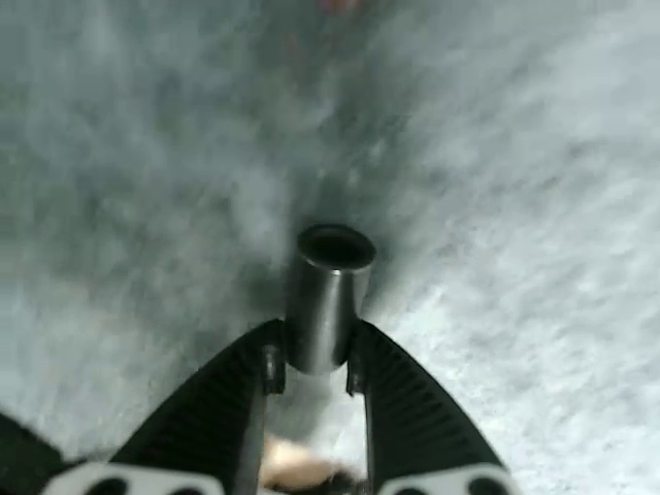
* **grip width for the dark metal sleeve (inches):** 0.7
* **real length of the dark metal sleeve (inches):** 1.5
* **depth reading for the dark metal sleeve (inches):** 3.9
